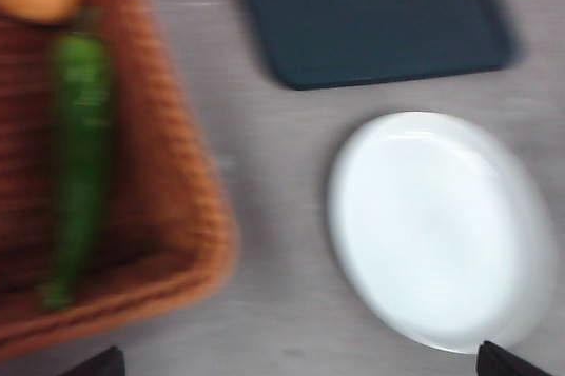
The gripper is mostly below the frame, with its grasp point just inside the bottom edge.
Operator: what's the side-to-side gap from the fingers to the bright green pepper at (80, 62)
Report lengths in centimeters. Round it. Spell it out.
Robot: left twelve centimetres
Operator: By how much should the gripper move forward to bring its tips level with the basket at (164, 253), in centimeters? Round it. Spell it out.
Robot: fifteen centimetres
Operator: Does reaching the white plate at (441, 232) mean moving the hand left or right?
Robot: right
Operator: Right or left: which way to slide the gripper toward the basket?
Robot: left
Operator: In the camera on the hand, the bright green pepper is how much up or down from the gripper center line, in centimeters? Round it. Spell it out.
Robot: up seven centimetres
